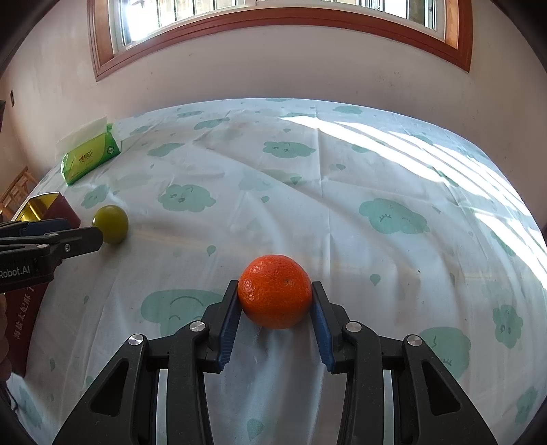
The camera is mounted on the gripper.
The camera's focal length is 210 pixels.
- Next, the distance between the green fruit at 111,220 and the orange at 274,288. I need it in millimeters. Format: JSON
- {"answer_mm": 153}
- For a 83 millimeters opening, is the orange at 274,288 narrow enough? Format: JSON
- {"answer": true}
